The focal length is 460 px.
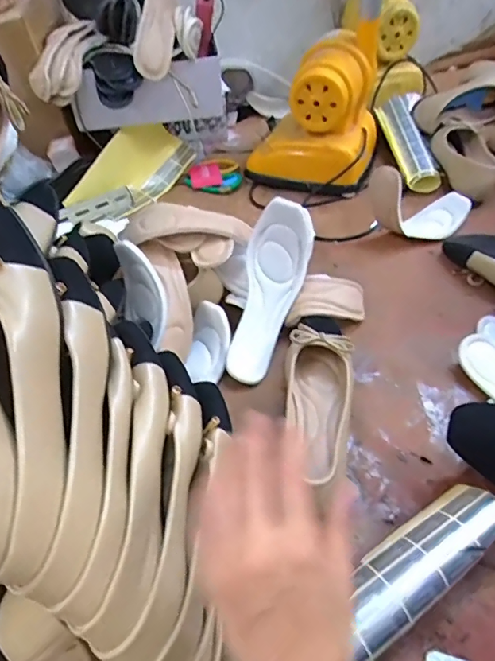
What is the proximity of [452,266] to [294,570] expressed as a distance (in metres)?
0.538

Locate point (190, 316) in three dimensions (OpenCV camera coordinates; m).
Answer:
(-0.070, -0.018, 0.569)

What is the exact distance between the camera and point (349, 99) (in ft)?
2.409

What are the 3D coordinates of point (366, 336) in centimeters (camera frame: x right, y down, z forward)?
(15.2, 0.7, 59.1)

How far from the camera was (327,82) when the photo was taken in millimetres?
703

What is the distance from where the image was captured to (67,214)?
79.1 cm

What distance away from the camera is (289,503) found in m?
0.257

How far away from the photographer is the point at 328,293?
1.912ft

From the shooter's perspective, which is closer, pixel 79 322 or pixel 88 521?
pixel 88 521

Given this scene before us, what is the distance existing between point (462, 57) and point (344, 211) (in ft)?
1.856

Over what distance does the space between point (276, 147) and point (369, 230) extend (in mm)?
222

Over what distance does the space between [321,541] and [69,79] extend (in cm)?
73.6

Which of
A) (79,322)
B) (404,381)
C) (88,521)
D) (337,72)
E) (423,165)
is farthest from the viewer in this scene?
(423,165)

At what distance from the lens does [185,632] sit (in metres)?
0.315

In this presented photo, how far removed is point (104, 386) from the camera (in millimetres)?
345

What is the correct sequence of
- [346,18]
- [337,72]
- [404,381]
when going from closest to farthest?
1. [404,381]
2. [337,72]
3. [346,18]

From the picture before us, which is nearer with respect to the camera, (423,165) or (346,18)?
(423,165)

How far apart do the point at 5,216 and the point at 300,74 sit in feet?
1.862

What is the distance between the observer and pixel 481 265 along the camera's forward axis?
611 millimetres

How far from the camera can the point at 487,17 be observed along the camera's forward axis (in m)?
1.027

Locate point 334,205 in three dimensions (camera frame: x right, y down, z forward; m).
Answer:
(0.143, -0.205, 0.761)

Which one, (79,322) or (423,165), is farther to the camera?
(423,165)

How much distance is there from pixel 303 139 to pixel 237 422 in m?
0.510
